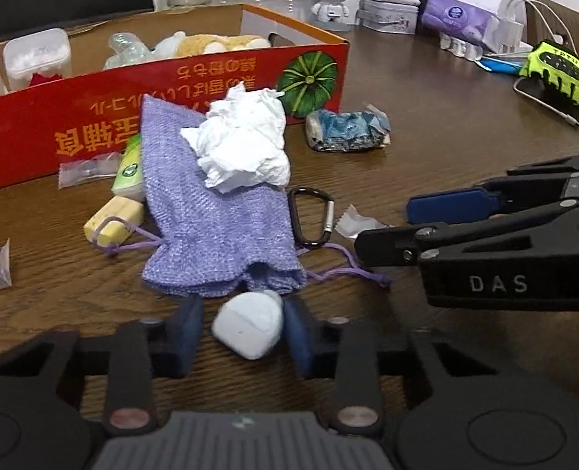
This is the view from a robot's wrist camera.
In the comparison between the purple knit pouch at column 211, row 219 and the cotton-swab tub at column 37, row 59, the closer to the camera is the purple knit pouch.
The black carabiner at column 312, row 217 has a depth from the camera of 23.3 centimetres.
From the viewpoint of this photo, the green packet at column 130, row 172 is 21.6 centimetres away.
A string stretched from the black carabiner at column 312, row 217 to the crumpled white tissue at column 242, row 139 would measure 6.3 centimetres.
